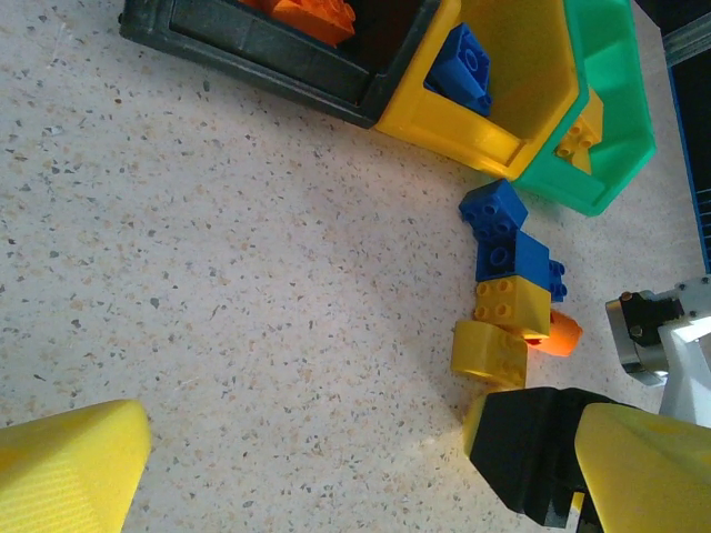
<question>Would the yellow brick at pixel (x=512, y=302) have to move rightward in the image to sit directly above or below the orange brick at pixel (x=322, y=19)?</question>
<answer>no</answer>
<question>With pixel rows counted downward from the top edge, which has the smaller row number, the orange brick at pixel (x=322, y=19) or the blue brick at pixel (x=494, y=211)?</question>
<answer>the orange brick</answer>
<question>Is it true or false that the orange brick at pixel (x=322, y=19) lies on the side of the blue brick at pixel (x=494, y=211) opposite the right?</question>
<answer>true</answer>
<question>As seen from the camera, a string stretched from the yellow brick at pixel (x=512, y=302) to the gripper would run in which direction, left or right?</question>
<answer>left</answer>
